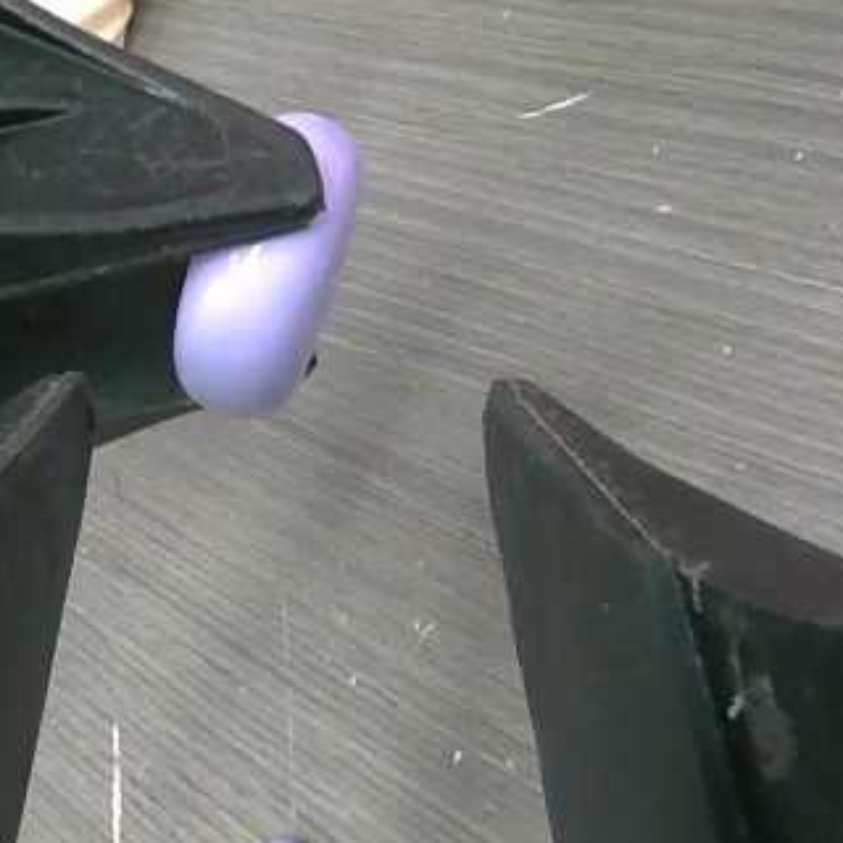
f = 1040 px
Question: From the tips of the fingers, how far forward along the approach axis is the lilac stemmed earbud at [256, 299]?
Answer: 7 mm

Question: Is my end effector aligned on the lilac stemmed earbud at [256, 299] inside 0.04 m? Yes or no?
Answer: yes

